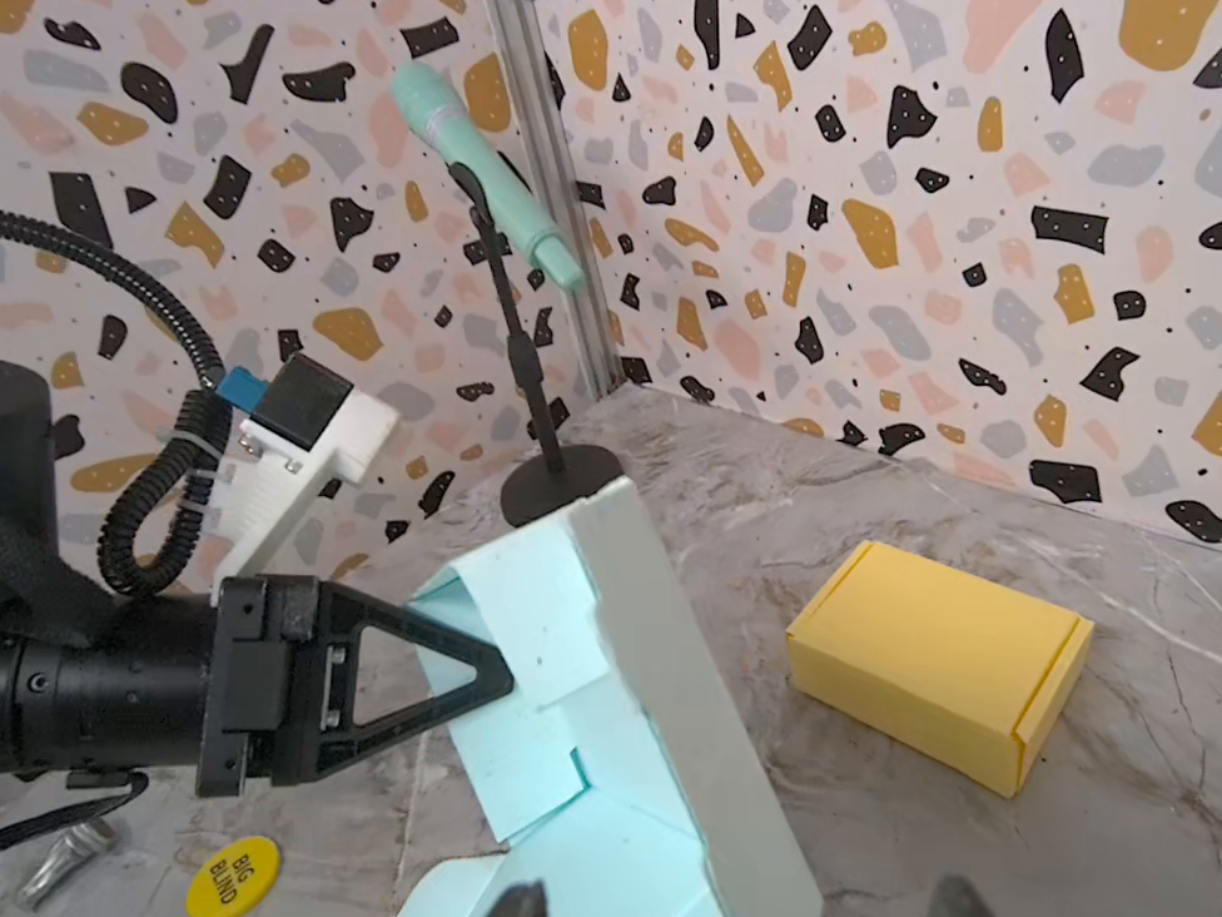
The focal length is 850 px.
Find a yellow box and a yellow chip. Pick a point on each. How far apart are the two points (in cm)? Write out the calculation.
Yellow box: at (927, 650), depth ≈ 49.7 cm
Yellow chip: at (234, 880), depth ≈ 49.2 cm
Gap across the image ≈ 42.2 cm
Depth gap = 49.7 − 49.2 = 0.5 cm
Straight-line distance = √(gap across the image² + depth gap²) = √(42.2² + 0.5²) = 42.2 cm
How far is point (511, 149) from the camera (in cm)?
85.5
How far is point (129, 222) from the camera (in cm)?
63.6
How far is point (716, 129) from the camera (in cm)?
74.3
